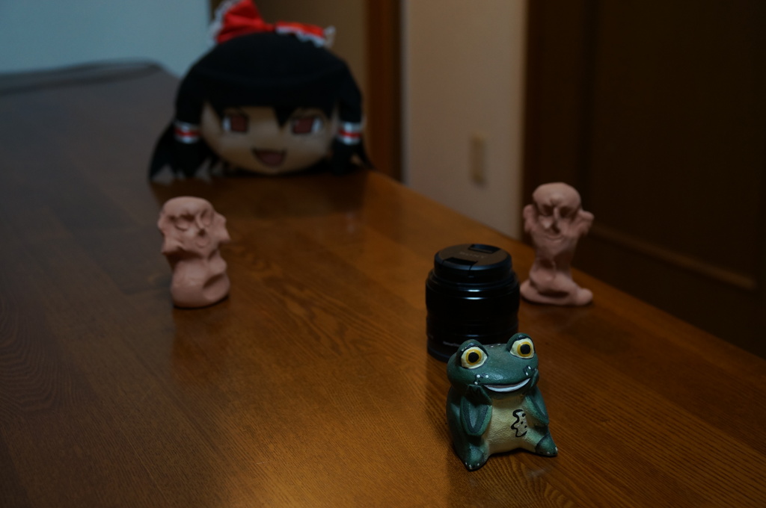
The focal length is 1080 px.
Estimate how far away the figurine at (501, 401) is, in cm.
60.7
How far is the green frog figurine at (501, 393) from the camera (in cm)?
60.7
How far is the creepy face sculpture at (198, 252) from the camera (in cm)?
82.6
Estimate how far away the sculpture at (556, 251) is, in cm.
82.0
